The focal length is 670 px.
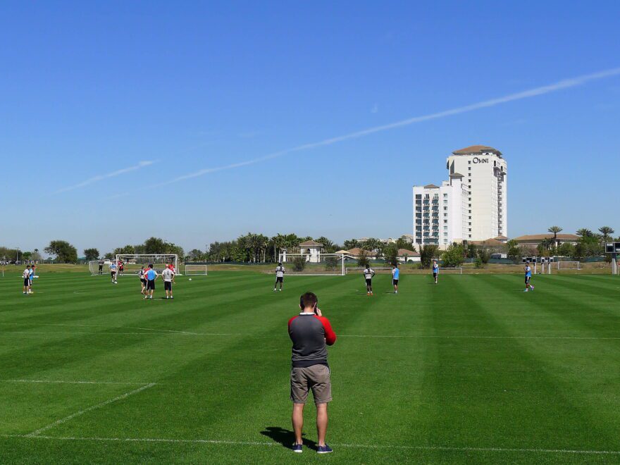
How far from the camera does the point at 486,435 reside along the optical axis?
352 inches

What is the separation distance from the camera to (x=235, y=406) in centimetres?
1059

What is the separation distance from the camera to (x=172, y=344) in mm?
17578

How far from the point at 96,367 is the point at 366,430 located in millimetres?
7294

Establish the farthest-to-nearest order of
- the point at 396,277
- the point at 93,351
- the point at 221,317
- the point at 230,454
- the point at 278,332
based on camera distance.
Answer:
the point at 396,277
the point at 221,317
the point at 278,332
the point at 93,351
the point at 230,454

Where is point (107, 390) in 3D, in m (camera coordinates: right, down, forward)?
(-3.61, 2.82, 11.92)

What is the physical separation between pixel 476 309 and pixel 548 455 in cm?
1929

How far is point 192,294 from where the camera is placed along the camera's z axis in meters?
37.2

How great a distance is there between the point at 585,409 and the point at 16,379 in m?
10.3

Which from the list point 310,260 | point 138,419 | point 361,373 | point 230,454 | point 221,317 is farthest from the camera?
point 310,260

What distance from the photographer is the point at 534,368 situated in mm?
13843

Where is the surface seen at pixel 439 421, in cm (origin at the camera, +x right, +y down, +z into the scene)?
(187, 274, 968)

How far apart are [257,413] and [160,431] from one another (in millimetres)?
1608

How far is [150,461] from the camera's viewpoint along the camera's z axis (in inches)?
313

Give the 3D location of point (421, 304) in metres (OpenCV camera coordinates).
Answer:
(5.05, 3.24, 30.23)

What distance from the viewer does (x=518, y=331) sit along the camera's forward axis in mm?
19921

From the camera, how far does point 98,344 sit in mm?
17562

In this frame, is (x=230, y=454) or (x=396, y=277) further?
(x=396, y=277)

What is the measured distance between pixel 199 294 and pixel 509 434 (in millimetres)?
30076

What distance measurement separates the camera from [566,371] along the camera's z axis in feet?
44.0

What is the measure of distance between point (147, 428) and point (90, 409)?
165 cm

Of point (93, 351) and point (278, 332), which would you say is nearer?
point (93, 351)

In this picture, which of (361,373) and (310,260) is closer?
(361,373)
